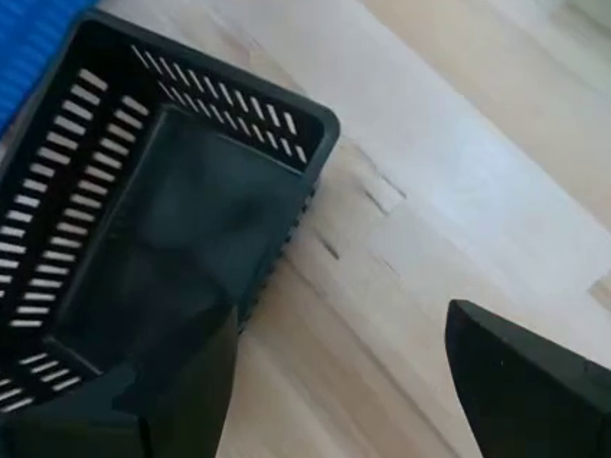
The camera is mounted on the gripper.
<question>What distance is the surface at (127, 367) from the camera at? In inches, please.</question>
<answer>2.8 in</answer>
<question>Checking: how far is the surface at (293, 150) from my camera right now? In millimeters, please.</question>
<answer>195 mm</answer>
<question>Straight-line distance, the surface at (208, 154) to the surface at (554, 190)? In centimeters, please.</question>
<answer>15.1 cm</answer>
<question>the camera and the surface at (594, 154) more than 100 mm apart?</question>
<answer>yes</answer>
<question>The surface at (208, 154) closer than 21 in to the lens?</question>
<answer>yes</answer>
